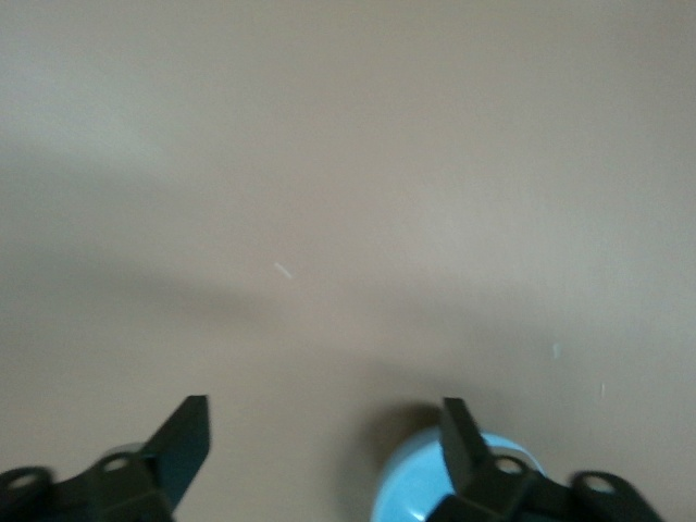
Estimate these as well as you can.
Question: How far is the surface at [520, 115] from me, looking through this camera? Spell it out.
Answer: Thirty-one centimetres.

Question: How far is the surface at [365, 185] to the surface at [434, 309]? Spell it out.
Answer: Eleven centimetres.

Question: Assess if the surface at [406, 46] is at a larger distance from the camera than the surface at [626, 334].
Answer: No.

